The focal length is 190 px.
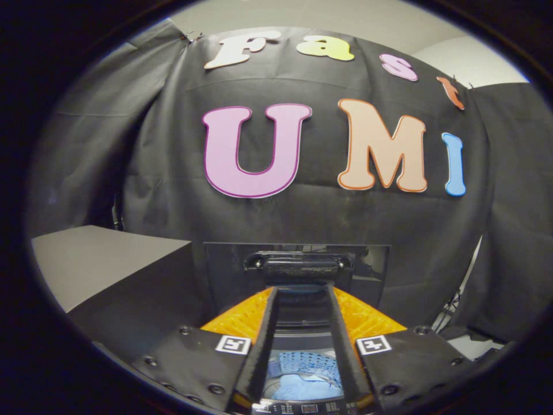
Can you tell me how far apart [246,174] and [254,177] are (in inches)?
1.03

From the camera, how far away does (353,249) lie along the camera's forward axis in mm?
309

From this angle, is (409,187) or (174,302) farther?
(409,187)

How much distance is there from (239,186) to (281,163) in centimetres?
13.2

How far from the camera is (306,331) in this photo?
0.32 meters

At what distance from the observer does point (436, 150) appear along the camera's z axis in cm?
46.1

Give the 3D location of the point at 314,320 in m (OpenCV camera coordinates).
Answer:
(0.071, 0.281, 0.334)

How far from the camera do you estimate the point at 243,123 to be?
0.48 meters

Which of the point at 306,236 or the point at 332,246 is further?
the point at 306,236

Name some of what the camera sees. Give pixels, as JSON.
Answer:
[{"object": "grey tabletop", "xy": [97, 259]}]

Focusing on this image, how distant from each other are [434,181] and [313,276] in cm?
55.8

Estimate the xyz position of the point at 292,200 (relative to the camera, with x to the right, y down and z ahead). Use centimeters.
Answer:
(4.3, -2.2, 49.4)

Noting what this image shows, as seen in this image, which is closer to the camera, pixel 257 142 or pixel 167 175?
pixel 257 142

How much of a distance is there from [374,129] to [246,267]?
509mm

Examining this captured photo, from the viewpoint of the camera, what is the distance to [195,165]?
518 millimetres

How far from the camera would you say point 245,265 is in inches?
12.83

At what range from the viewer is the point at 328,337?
0.967 ft

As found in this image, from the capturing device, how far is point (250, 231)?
0.53 metres
